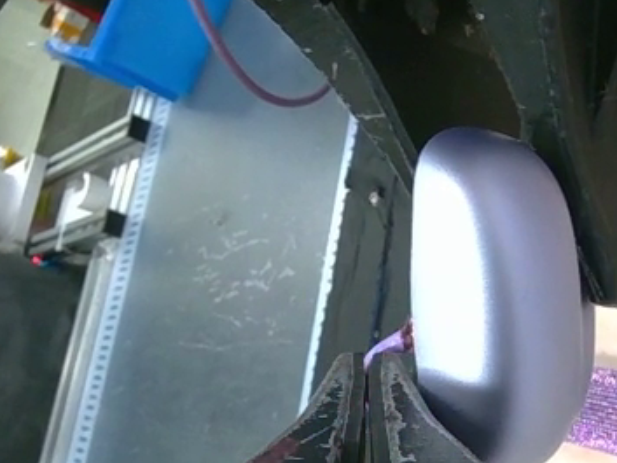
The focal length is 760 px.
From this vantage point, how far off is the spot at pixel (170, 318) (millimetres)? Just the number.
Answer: 750
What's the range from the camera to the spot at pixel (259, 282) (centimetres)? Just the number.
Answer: 64.0
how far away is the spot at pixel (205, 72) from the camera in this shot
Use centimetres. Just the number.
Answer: 86.9
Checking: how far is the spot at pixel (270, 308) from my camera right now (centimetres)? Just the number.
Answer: 61.6
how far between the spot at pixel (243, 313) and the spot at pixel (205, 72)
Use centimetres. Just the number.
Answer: 33.8
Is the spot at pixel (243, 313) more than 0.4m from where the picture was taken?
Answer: Yes.
